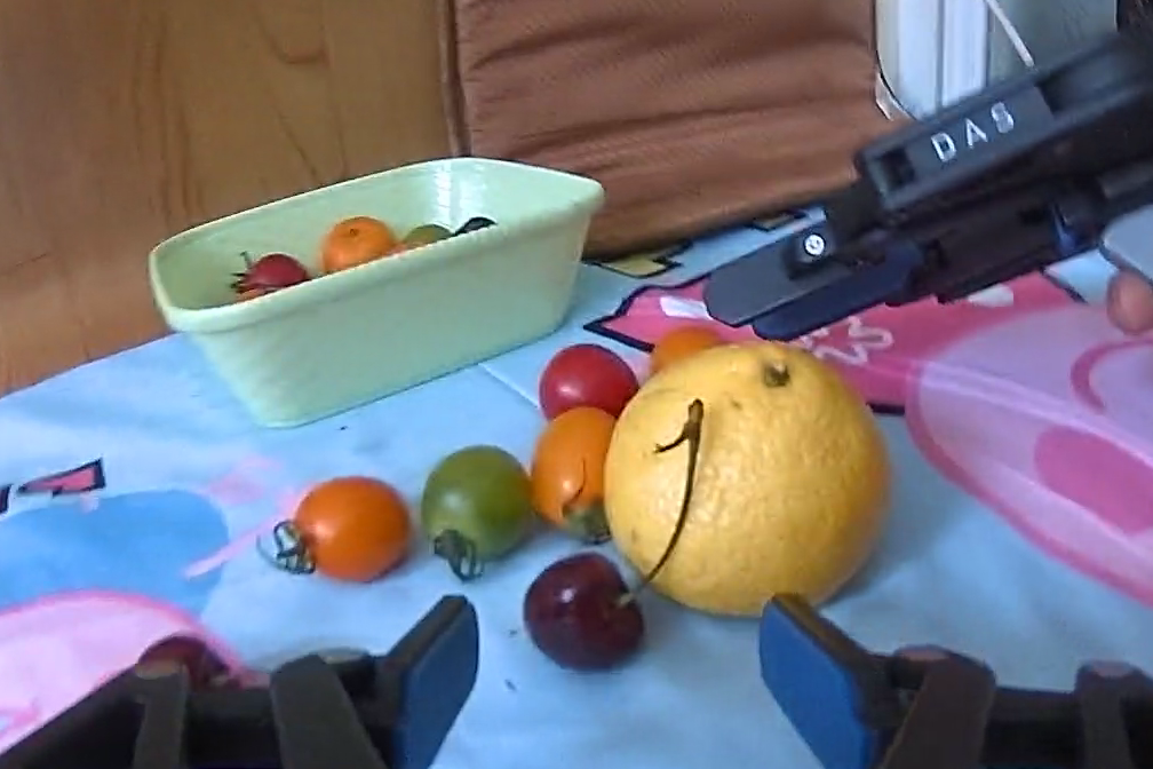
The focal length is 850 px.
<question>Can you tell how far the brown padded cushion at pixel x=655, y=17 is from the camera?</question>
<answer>Along the camera's viewing axis, the brown padded cushion at pixel x=655, y=17 is 52.6 centimeters out.</answer>
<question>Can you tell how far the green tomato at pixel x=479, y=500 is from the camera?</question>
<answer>Along the camera's viewing axis, the green tomato at pixel x=479, y=500 is 21.1 centimeters out.</answer>
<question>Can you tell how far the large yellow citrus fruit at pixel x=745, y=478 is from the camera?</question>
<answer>Along the camera's viewing axis, the large yellow citrus fruit at pixel x=745, y=478 is 17.4 centimeters out.</answer>
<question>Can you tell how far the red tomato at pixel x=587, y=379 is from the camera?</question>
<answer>Along the camera's viewing axis, the red tomato at pixel x=587, y=379 is 25.9 centimeters out.</answer>
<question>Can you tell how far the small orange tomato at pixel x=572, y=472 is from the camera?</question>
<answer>Along the camera's viewing axis, the small orange tomato at pixel x=572, y=472 is 21.5 centimeters out.</answer>
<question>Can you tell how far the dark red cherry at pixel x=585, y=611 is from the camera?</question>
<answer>Along the camera's viewing axis, the dark red cherry at pixel x=585, y=611 is 17.8 centimeters out.</answer>
